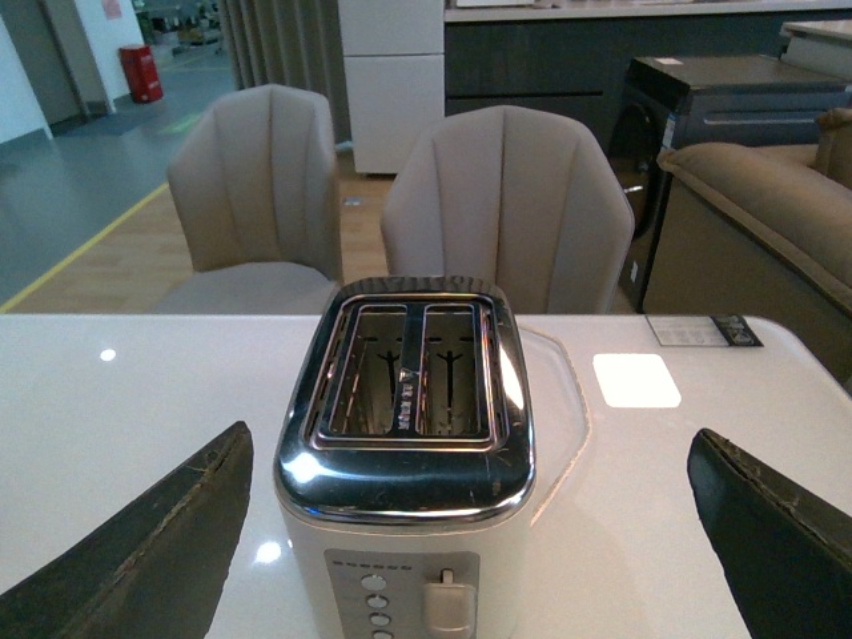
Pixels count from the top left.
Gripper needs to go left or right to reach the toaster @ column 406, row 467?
left
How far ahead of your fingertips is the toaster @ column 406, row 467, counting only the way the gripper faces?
about 5.2 inches
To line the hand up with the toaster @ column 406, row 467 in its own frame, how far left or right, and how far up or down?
left by 0.7 inches, down by 5.5 inches
